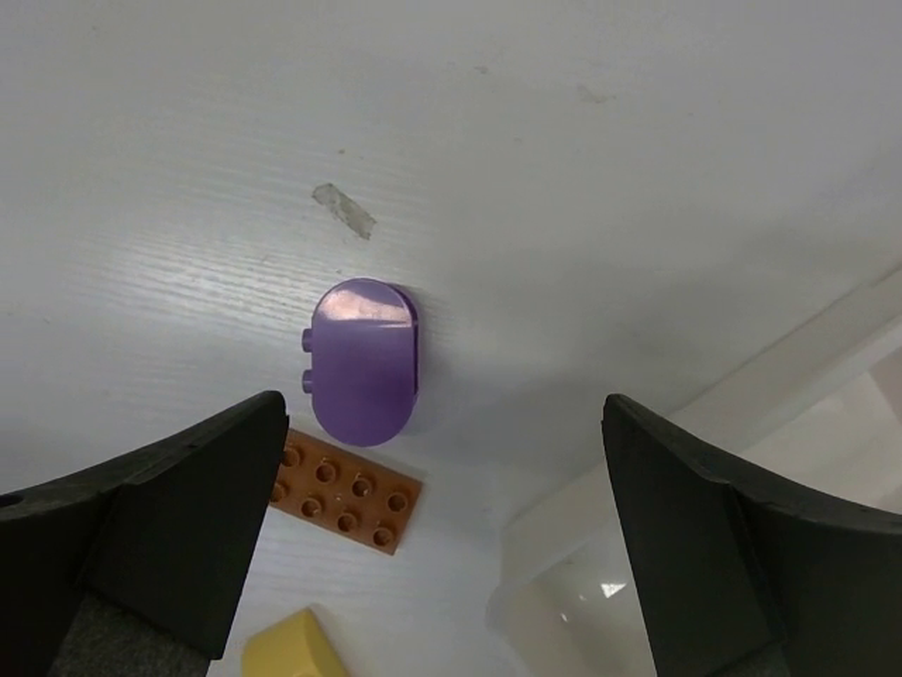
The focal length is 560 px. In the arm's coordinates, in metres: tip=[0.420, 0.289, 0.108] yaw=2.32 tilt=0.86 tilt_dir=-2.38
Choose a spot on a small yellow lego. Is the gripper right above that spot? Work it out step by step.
Small yellow lego: pixel (292, 648)
Going straight down, the gripper lands at: (452, 377)
Error right in the image: about -0.066 m
Error up in the image: about -0.112 m
Image right, in the arm's axes = (cos(yaw), sin(yaw)) = (cos(2.32), sin(2.32)) = (-0.681, 0.732)
Image up, in the arm's axes = (-sin(yaw), cos(yaw)) = (-0.732, -0.681)
Move = error right * image right + error up * image up = -0.066 * (-0.681, 0.732) + (-0.112) * (-0.732, -0.681) = (0.127, 0.028) m
Goal = tip + move = (0.420, 0.289) + (0.127, 0.028) = (0.547, 0.317) m
Distance to move = sqrt(0.127^2 + 0.028^2) = 0.130 m
Lined up (within 0.02 m)? 0.130 >= 0.02, so no
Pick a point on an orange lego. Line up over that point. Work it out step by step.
Orange lego: pixel (330, 487)
Going straight down, the gripper lands at: (452, 377)
Error right in the image: about -0.051 m
Error up in the image: about -0.046 m
Image right, in the arm's axes = (cos(yaw), sin(yaw)) = (cos(2.32), sin(2.32)) = (-0.681, 0.732)
Image up, in the arm's axes = (-sin(yaw), cos(yaw)) = (-0.732, -0.681)
Move = error right * image right + error up * image up = -0.051 * (-0.681, 0.732) + (-0.046) * (-0.732, -0.681) = (0.068, -0.006) m
Goal = tip + move = (0.420, 0.289) + (0.068, -0.006) = (0.488, 0.283) m
Distance to move = sqrt(0.068^2 + (-0.006)^2) = 0.068 m
Lined up already (within 0.02 m)? 0.068 >= 0.02, so no
